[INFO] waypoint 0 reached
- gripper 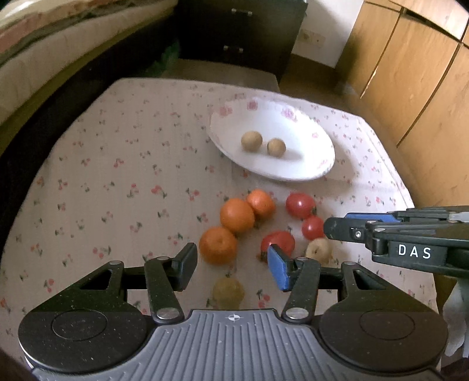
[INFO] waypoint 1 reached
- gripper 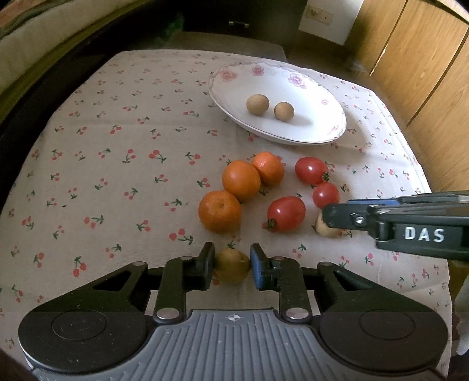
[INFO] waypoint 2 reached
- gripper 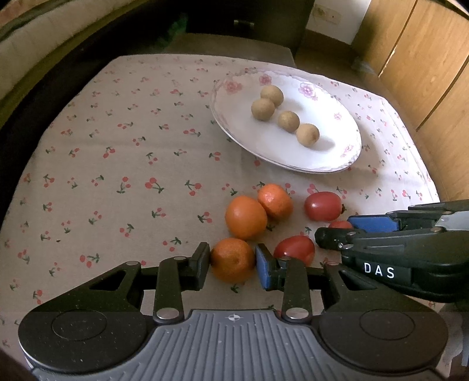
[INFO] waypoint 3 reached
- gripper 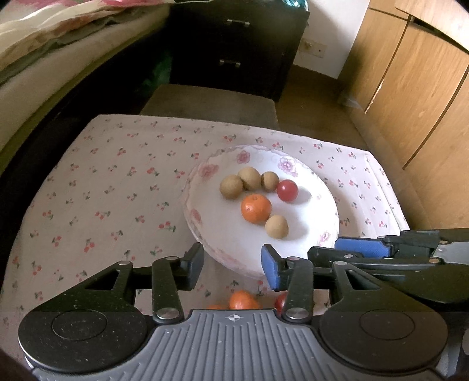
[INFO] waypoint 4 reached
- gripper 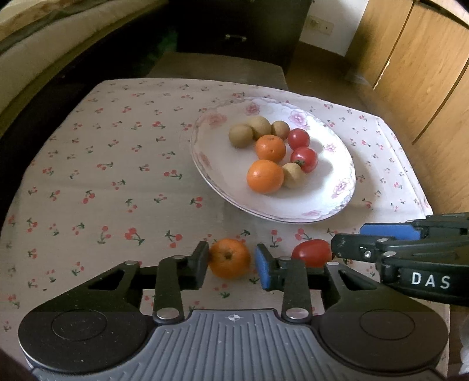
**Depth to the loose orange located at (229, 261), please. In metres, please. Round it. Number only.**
0.15

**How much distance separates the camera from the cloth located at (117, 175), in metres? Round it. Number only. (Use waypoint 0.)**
0.23

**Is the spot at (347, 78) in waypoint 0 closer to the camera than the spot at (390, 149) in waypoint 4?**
No.

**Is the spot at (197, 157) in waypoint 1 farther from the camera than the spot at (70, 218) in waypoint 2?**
Yes.

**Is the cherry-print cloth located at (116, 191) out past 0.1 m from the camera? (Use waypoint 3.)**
Yes.

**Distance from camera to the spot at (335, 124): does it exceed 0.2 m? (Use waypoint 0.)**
Yes.

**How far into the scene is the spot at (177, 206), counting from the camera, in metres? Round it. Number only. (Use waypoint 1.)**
0.19

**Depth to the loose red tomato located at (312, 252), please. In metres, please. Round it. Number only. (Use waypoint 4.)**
0.17

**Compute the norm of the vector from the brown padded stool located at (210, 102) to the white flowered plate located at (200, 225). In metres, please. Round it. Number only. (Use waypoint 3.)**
0.31

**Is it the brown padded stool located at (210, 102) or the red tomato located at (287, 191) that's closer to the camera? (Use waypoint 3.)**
red tomato

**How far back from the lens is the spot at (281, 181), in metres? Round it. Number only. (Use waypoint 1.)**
0.22

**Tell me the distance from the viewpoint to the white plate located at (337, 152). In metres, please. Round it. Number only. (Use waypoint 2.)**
0.23

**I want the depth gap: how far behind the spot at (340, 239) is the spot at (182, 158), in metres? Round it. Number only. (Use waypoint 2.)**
0.06

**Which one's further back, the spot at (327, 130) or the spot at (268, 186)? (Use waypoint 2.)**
spot at (327, 130)

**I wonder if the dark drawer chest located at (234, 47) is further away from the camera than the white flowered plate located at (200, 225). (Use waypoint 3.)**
Yes.

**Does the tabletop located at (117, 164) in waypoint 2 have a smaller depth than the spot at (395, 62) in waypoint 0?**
Yes.

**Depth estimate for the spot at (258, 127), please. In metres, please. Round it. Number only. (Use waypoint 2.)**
0.24

